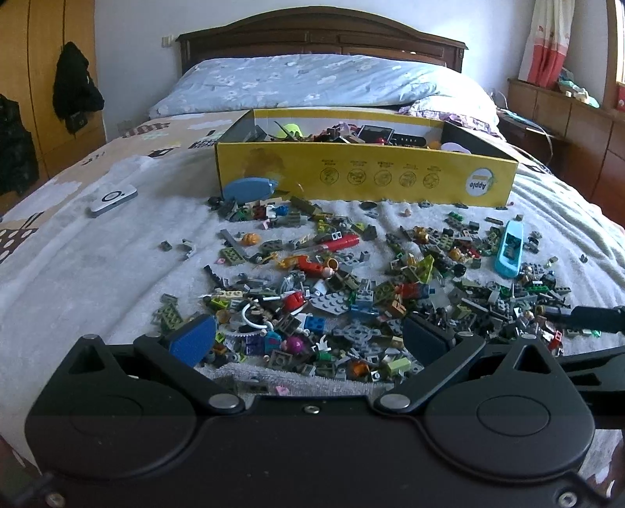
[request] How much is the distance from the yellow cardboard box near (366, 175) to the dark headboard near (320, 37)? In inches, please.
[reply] about 72.6 in
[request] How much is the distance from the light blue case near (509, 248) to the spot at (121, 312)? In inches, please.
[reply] about 18.8 in
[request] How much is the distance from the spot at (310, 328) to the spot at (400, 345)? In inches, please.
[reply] about 3.0 in
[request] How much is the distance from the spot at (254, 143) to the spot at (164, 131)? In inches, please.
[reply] about 34.3 in
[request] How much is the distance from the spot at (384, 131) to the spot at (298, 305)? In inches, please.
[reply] about 14.6 in
